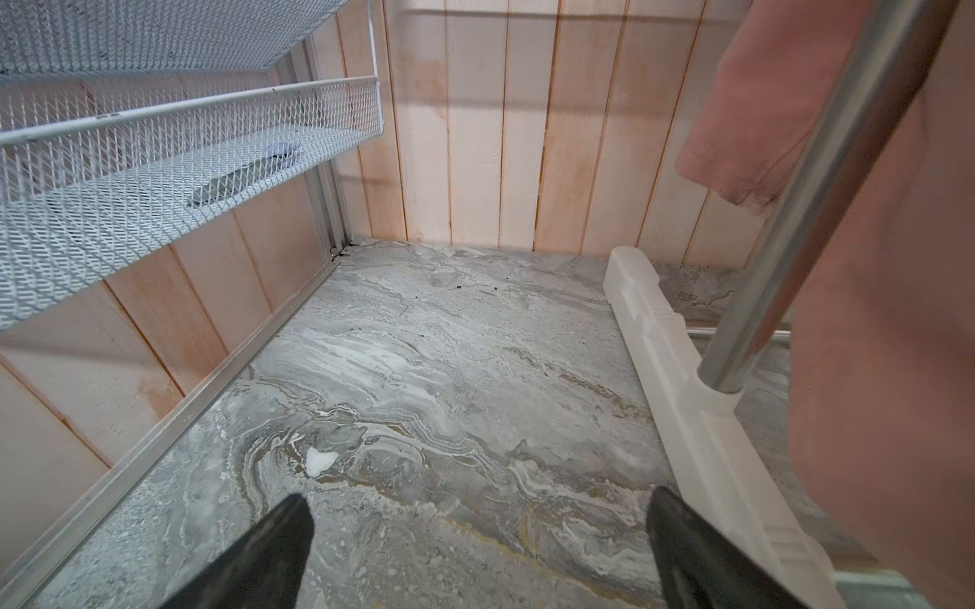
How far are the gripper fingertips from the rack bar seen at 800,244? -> 156 mm
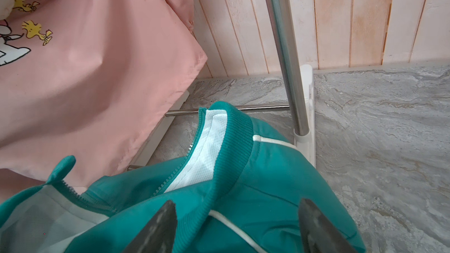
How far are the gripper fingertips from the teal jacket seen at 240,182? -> 54 mm
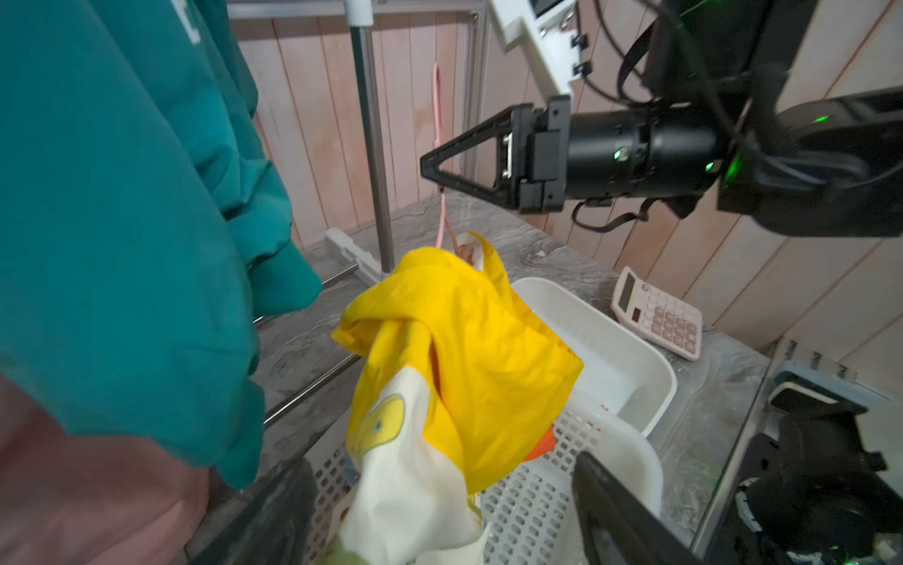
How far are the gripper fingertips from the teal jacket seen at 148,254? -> 111 mm
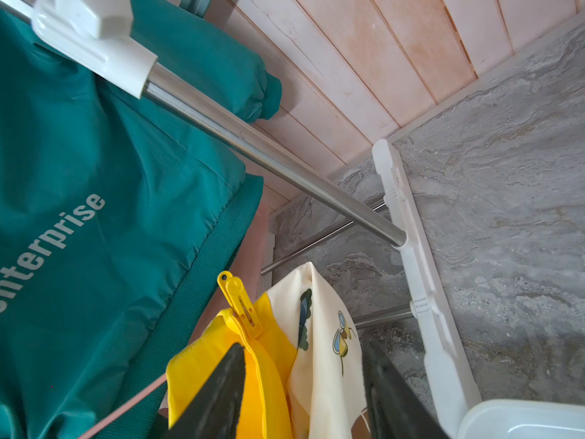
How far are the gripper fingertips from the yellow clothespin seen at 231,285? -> 107 mm
